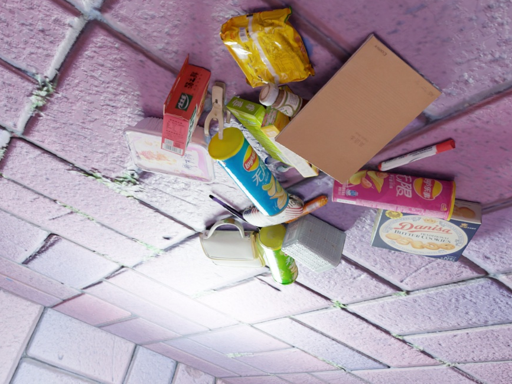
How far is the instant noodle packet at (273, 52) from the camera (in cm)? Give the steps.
Edge pixels: (253, 12), (279, 84)
True span ~ 11.1 cm
Span in pixels = sqrt((279 - 253)**2 + (84 - 12)**2) = 77 px
Focal length ~ 540 px
Distance from the camera = focal length * true span / span in pixels = 540 * 11.1 / 77 = 77.8 cm
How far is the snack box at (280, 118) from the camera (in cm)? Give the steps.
Edge pixels: (282, 86), (303, 177)
True span ~ 15.4 cm
Span in pixels = sqrt((303 - 282)**2 + (177 - 86)**2) = 93 px
Distance from the camera = focal length * true span / span in pixels = 540 * 15.4 / 93 = 89.4 cm
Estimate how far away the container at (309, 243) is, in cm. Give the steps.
Edge pixels: (286, 228), (341, 258)
True span ~ 14.0 cm
Span in pixels = sqrt((341 - 286)**2 + (258 - 228)**2) = 63 px
Distance from the camera = focal length * true span / span in pixels = 540 * 14.0 / 63 = 120.0 cm
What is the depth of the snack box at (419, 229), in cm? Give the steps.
Edge pixels: (376, 215), (475, 232)
True span ~ 20.2 cm
Span in pixels = sqrt((475 - 376)**2 + (232 - 215)**2) = 100 px
Distance from the camera = focal length * true span / span in pixels = 540 * 20.2 / 100 = 109.1 cm
